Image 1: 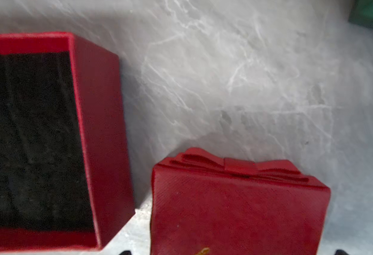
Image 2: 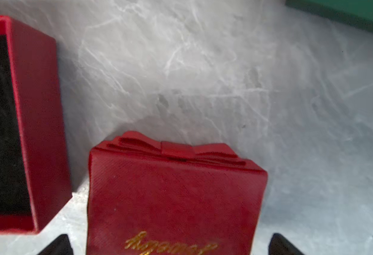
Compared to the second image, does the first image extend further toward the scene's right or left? left
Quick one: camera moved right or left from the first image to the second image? right
